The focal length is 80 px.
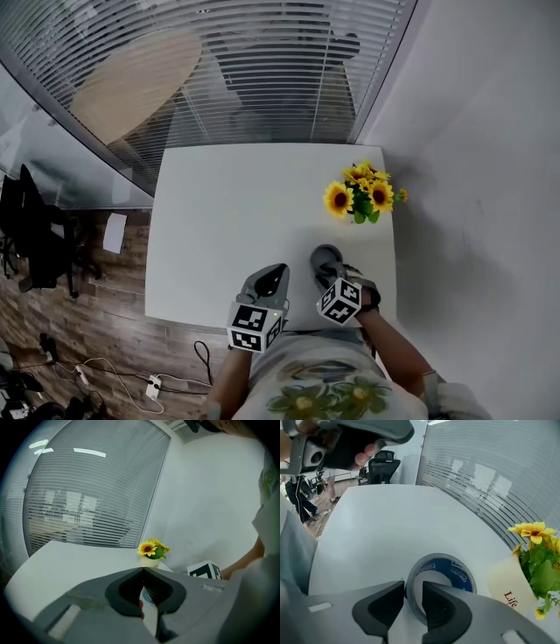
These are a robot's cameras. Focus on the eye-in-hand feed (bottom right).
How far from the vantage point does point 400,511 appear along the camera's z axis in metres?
0.261

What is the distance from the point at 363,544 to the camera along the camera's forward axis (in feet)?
0.486

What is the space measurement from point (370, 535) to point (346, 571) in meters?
0.091

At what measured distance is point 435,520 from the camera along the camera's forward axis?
26.7cm

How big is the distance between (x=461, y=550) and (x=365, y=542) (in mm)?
221

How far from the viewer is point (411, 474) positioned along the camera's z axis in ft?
3.124

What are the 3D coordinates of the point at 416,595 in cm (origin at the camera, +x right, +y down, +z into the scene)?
(-0.3, 9.9, 11.2)

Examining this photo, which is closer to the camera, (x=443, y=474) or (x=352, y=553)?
(x=352, y=553)

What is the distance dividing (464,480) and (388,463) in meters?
1.117

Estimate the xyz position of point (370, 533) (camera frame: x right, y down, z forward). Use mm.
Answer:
(-112, 1, 174)

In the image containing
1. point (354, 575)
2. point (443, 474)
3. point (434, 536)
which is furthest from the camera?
point (443, 474)

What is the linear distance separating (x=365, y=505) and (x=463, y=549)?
324 millimetres

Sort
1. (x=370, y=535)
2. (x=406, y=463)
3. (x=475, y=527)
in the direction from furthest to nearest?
1. (x=406, y=463)
2. (x=475, y=527)
3. (x=370, y=535)

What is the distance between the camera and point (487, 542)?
0.250m

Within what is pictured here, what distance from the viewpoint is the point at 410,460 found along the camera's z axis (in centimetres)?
90.0

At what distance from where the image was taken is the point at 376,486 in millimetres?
404

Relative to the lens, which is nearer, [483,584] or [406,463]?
[483,584]

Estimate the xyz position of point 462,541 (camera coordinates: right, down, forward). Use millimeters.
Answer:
(116, 25, 222)

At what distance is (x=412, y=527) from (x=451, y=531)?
0.372 ft

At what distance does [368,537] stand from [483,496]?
20.73 inches

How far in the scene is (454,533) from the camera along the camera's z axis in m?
0.241

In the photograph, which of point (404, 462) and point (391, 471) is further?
point (391, 471)

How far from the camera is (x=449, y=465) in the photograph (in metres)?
0.502
